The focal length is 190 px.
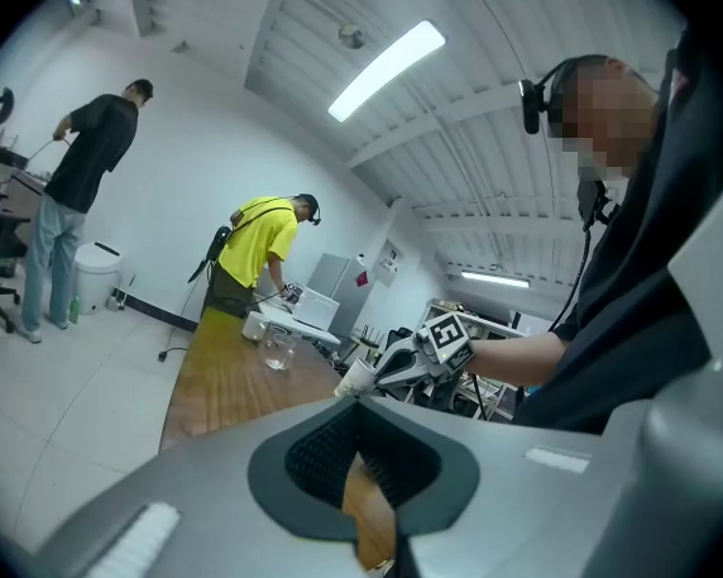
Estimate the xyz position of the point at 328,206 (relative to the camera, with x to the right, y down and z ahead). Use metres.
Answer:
(-0.421, -1.057, 2.323)

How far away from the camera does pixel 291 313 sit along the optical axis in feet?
5.074

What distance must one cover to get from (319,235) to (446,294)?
3341 millimetres

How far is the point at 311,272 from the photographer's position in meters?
2.338

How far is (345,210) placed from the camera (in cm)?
248.6

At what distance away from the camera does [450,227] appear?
2.728 metres

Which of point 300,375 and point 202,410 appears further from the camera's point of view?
point 300,375

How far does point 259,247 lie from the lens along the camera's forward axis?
123.8cm

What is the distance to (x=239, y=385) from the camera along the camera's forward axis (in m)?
0.390

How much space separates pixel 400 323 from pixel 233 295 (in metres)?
2.810

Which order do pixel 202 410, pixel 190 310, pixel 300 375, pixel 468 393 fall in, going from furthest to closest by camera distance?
pixel 468 393
pixel 190 310
pixel 300 375
pixel 202 410

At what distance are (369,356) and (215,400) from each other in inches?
84.22

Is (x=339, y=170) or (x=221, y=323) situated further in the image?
(x=339, y=170)

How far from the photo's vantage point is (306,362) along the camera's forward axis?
2.500ft

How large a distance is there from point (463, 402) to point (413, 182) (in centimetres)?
314.8

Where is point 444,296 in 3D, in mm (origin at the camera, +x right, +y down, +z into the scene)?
(1943, 165, 4286)

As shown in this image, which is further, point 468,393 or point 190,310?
point 468,393

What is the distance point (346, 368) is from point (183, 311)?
1.841 metres

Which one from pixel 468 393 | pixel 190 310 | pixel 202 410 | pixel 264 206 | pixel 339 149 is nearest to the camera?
pixel 202 410

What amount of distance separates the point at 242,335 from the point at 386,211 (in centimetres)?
278.0

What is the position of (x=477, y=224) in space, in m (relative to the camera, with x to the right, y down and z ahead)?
(1.626, -0.920, 2.415)

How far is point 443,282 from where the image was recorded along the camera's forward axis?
4.146m

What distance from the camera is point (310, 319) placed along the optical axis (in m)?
1.407
